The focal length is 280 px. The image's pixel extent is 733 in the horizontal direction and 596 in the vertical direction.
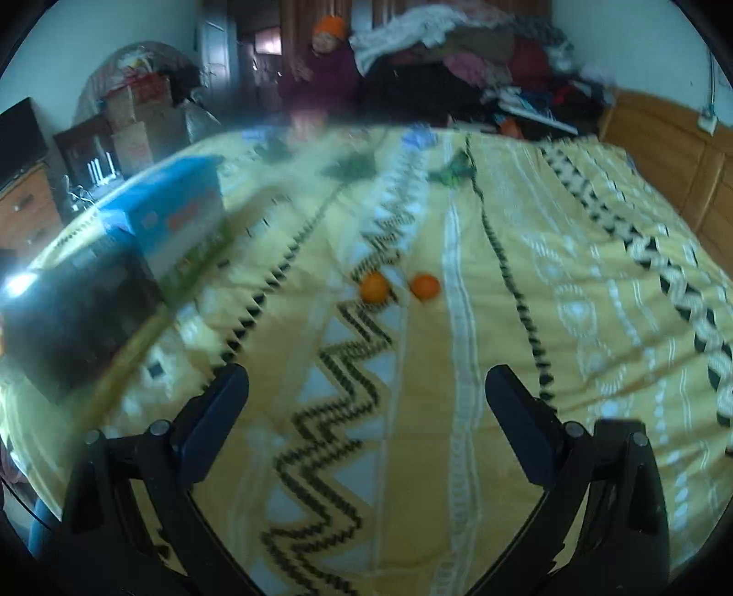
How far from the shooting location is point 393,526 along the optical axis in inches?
5.67

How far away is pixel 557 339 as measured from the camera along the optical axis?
0.258 meters

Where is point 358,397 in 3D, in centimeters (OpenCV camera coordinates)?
(-0.3, 9.1, 23.0)

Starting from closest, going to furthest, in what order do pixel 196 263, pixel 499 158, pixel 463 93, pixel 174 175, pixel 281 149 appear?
pixel 174 175 < pixel 196 263 < pixel 281 149 < pixel 499 158 < pixel 463 93

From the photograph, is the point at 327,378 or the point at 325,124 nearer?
the point at 327,378

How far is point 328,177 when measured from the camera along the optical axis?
58.9cm

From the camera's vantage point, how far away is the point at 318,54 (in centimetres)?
107.4

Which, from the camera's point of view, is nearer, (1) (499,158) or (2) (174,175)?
(2) (174,175)

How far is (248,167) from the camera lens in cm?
66.8

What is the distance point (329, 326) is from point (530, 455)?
25.0 centimetres

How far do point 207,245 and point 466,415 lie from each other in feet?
1.244

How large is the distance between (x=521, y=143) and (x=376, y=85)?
766mm

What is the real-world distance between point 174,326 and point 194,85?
221.7cm

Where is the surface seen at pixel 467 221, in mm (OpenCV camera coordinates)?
(184, -123, 458)

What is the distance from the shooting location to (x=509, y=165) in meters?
0.737

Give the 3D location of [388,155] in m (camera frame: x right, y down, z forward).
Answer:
(0.077, -0.401, 0.757)

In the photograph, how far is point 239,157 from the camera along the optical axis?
75.7 cm

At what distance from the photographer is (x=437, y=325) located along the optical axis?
0.294 meters

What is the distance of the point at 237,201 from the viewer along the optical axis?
19.61 inches

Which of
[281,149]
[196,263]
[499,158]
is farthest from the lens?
[499,158]

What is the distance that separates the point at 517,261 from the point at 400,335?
22.9cm

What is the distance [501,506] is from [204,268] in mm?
435

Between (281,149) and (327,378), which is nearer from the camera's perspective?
(327,378)
